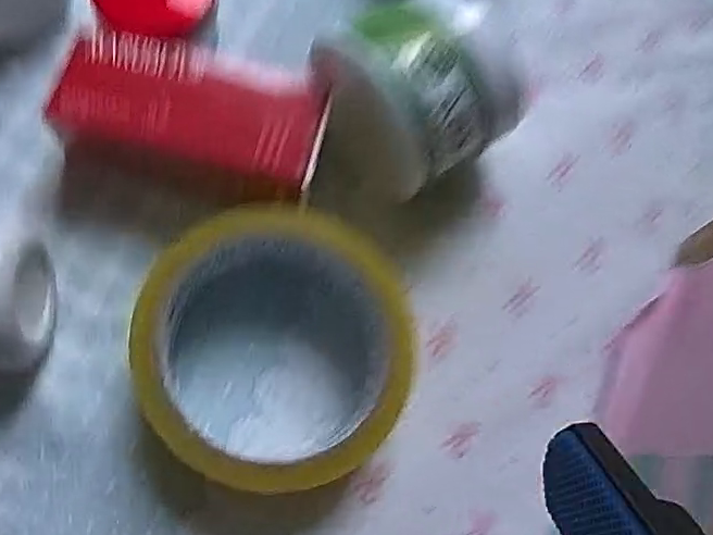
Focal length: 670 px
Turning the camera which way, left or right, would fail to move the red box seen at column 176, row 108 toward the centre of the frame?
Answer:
Right
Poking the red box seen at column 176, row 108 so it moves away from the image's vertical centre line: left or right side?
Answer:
Right
